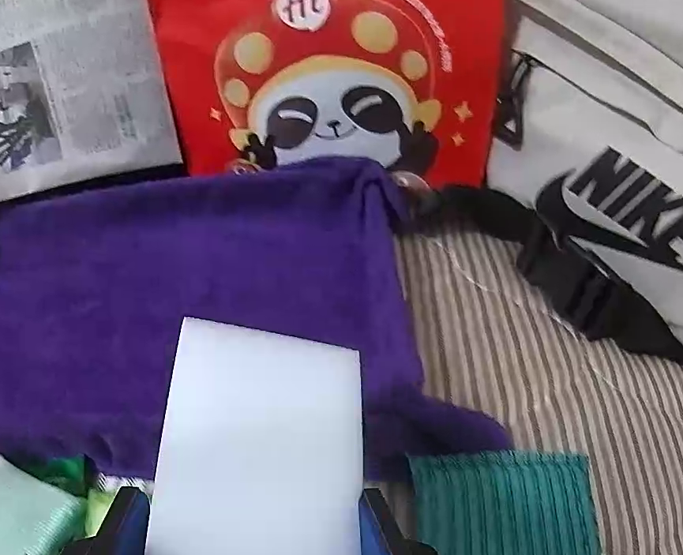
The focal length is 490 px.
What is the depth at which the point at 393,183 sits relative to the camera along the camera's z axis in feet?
1.082

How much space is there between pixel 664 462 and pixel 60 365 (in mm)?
363

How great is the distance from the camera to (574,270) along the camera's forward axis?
10.99 inches

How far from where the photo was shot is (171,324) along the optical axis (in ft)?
0.921

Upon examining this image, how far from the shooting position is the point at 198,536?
0.087m

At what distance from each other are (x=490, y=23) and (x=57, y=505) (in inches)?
14.48

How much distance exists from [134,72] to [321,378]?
0.288m

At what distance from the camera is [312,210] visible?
0.344 metres

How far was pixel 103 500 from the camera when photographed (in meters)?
0.171

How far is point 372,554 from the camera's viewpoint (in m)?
0.089

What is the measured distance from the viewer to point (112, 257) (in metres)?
0.331

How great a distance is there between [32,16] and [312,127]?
22.2 cm

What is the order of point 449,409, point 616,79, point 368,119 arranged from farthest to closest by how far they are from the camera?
point 368,119 → point 616,79 → point 449,409

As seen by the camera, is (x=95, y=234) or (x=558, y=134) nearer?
(x=558, y=134)

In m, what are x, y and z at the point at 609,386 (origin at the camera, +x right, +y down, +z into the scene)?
(0.163, 0.055, 0.254)

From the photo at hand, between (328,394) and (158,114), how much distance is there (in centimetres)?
28.6

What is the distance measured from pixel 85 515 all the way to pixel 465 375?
20.6 cm

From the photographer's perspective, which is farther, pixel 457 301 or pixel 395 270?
pixel 457 301

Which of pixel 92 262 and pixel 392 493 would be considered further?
pixel 92 262

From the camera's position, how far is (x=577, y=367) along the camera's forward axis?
0.869 feet

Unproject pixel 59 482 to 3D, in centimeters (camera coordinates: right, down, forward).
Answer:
(-14.0, 10.0, 19.7)

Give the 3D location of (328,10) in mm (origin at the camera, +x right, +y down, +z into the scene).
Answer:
(-1, -173, 281)

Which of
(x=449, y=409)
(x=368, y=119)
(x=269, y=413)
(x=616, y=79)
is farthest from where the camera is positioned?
(x=368, y=119)
